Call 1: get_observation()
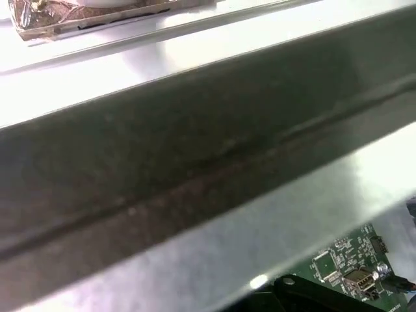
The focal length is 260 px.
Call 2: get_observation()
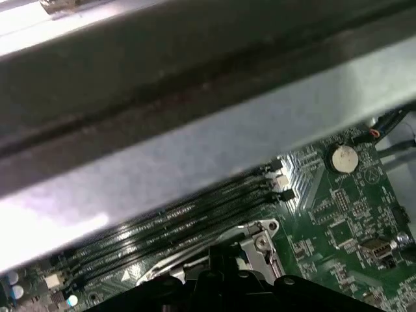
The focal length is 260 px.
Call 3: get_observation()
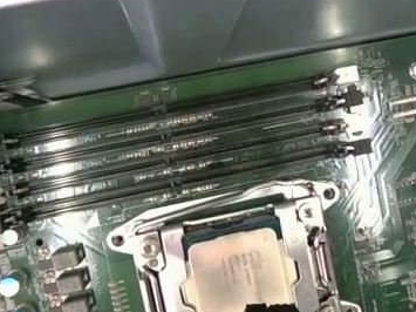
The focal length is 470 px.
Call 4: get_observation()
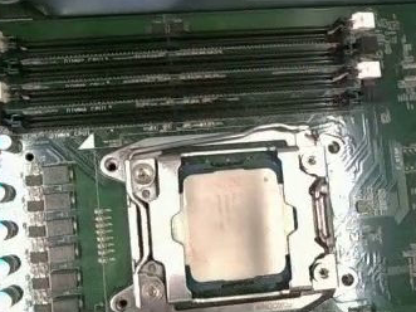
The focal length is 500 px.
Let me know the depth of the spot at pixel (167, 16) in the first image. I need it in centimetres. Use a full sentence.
The spot at pixel (167, 16) in the first image appears at a camera distance of 21.2 cm.
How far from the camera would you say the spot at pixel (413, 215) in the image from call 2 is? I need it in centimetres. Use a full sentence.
The spot at pixel (413, 215) in the image from call 2 is at a depth of 20.4 cm.
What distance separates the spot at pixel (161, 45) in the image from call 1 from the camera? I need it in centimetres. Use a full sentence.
The image puts the spot at pixel (161, 45) in the image from call 1 at a depth of 20.9 cm.
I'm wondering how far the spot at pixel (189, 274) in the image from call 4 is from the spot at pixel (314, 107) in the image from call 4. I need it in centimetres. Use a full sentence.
The actual distance between the spot at pixel (314, 107) in the image from call 4 and the spot at pixel (189, 274) in the image from call 4 is close to 8.7 cm.
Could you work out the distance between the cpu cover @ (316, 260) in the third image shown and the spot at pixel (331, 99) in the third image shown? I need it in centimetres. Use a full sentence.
The Euclidean distance from the cpu cover @ (316, 260) in the third image shown to the spot at pixel (331, 99) in the third image shown measures 7.0 cm.
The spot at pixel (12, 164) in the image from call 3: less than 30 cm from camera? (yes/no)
Yes
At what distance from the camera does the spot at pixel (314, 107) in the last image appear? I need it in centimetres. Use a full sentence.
By my estimate, the spot at pixel (314, 107) in the last image is 21.3 cm from the camera.
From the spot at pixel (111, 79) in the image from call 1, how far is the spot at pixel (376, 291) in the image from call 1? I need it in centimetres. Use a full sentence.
In the real scene, the spot at pixel (111, 79) in the image from call 1 and the spot at pixel (376, 291) in the image from call 1 are separated by 24.8 cm, point to point.
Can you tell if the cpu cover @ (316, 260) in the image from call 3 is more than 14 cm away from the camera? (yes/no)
Yes
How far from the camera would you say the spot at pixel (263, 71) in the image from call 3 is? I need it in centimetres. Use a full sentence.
Along the camera's viewing axis, the spot at pixel (263, 71) in the image from call 3 is 20.0 cm out.
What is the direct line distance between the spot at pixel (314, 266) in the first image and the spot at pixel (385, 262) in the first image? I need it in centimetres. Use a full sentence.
Going straight from the spot at pixel (314, 266) in the first image to the spot at pixel (385, 262) in the first image covers 6.0 cm.
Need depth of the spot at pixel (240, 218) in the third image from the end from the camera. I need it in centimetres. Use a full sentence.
The camera sees the spot at pixel (240, 218) in the third image from the end at a depth of 17.4 cm.
